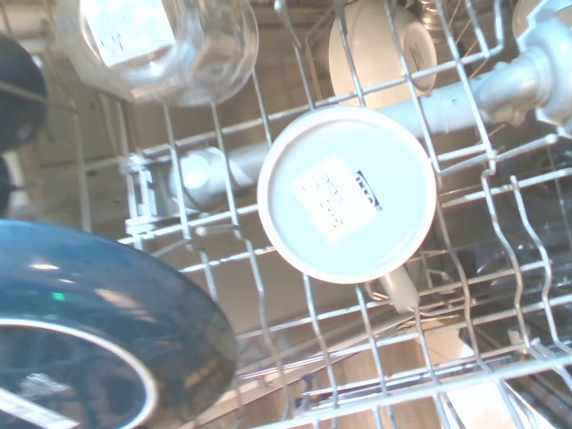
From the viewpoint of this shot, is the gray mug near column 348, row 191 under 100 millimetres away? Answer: No
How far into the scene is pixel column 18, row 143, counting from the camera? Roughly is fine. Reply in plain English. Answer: 351 millimetres or so.
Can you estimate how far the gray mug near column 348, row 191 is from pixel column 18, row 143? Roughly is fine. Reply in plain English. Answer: About 237 millimetres apart.
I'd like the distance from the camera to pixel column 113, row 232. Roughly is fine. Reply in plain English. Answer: It's roughly 392 millimetres from the lens.
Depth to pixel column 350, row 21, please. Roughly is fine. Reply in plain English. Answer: Pixel column 350, row 21 sits about 579 millimetres away.
